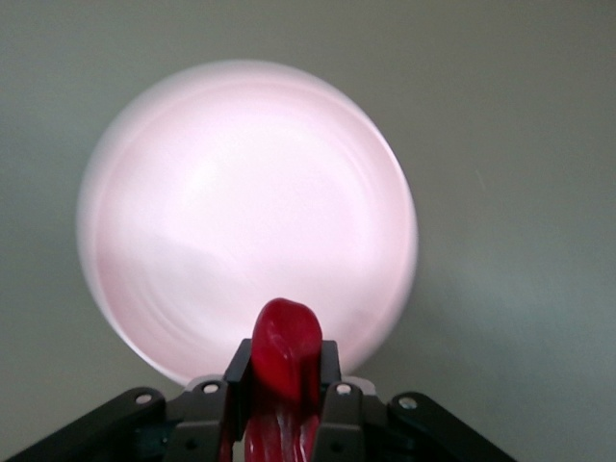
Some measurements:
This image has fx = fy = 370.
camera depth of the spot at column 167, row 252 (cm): 23.8
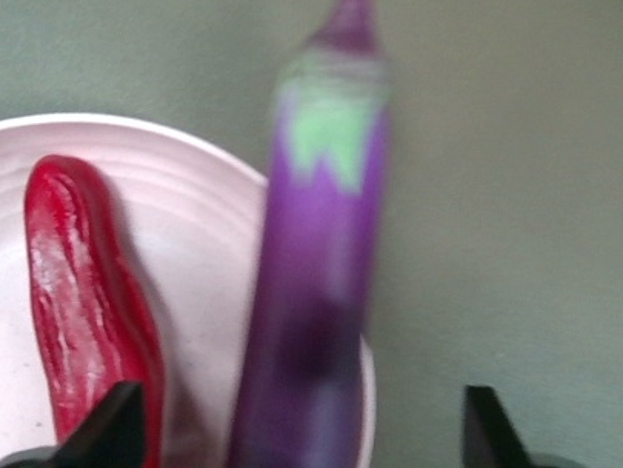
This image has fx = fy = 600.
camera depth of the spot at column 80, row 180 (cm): 20.0
